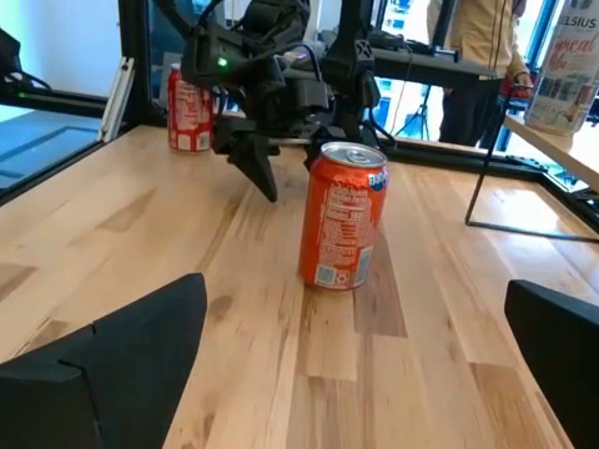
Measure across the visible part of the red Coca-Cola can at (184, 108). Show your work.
Physical span ≈ 6.1 cm
Edges: (169, 108), (212, 108)
Apparent span = 212 - 169 = 43 px
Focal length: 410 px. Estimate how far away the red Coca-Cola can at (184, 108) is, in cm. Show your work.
Depth = focal length × physical span / apparent span = 410 × 6.1 / 43 = 58.2 cm
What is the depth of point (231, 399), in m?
0.254
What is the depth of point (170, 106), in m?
0.577
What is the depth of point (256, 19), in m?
0.516
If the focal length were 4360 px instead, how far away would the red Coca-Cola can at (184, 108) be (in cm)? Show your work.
Depth = focal length × physical span / apparent span = 4360 × 6.1 / 43 = 618.5 cm
